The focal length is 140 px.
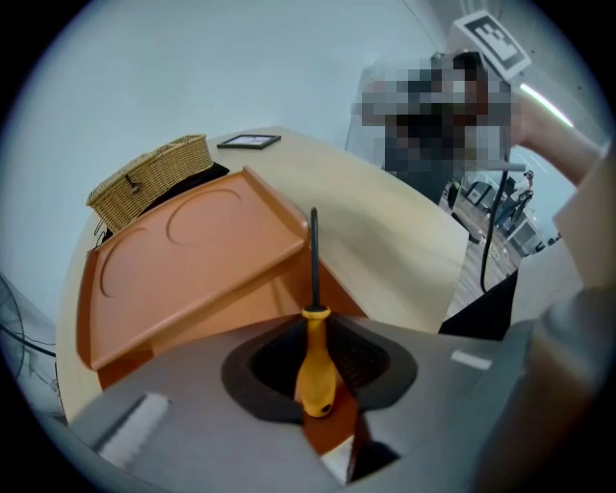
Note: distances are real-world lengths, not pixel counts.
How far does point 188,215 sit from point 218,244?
0.200 feet

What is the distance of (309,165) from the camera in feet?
1.160

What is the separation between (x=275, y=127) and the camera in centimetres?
65.0

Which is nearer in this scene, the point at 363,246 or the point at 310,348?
the point at 310,348

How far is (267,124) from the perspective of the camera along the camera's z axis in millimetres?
652

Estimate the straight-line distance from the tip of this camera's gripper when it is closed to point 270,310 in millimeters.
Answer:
57

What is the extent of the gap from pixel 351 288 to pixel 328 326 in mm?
76

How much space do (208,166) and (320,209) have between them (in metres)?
0.324

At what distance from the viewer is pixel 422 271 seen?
186 millimetres

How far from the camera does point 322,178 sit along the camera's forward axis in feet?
1.024

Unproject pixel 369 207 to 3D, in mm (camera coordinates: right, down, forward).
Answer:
(114, -74, 262)

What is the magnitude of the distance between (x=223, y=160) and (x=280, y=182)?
0.775ft

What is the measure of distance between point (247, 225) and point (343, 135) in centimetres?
131.2

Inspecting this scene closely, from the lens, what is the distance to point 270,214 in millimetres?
130

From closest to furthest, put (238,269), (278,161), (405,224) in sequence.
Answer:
(238,269)
(405,224)
(278,161)

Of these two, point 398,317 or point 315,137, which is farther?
point 315,137

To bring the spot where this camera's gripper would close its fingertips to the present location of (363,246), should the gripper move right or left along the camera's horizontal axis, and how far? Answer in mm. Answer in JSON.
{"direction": "right", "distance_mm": 71}

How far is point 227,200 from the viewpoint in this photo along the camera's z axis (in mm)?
137

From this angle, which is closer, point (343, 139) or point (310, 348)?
point (310, 348)

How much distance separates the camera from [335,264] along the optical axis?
0.184m

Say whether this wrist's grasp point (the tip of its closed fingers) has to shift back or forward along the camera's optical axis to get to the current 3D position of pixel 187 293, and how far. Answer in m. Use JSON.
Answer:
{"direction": "back", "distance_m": 0.029}

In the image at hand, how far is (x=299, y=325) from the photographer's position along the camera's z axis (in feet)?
0.308

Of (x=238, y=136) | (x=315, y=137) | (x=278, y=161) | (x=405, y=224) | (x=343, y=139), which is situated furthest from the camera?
(x=343, y=139)

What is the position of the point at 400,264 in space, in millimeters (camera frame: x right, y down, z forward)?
(133, 27, 190)

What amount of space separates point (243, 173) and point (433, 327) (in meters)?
0.313

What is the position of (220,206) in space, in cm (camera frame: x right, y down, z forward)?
(-9.0, -4.0, 13.1)

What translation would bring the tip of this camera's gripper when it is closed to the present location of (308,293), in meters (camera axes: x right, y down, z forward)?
(-0.009, -0.002, 0.044)
